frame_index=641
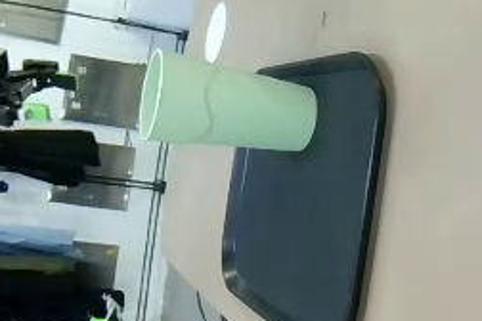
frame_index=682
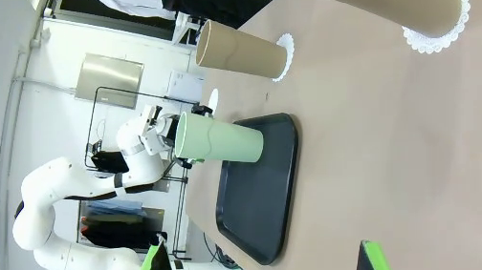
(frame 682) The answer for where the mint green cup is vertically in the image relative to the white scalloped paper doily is down.
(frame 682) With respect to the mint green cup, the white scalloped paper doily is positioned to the right in the frame.
